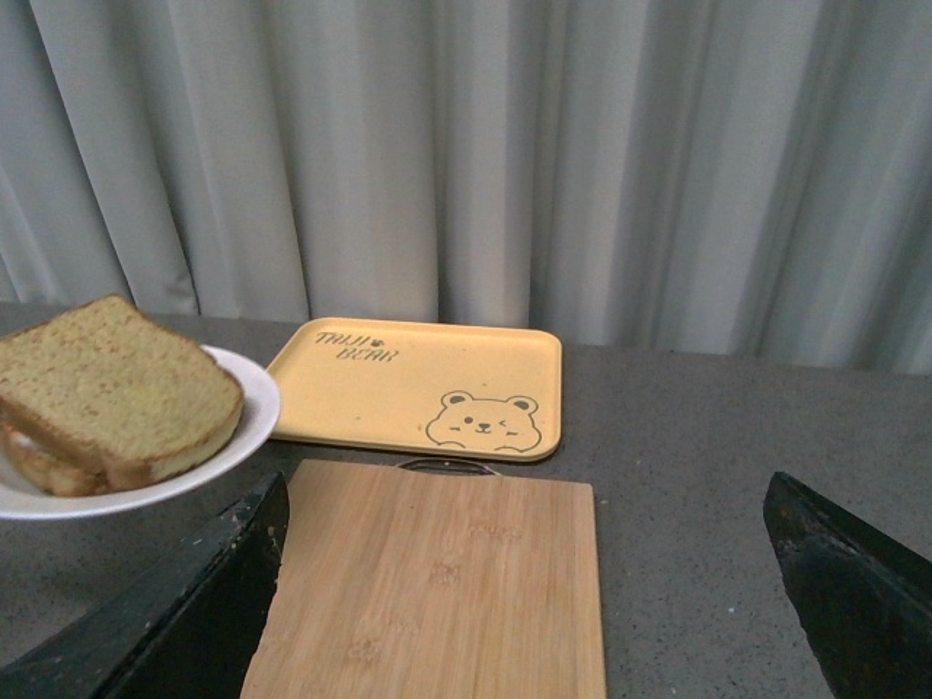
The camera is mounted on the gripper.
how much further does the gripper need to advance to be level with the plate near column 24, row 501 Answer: About 0.160 metres.
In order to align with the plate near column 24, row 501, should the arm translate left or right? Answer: Going by the photo, left.
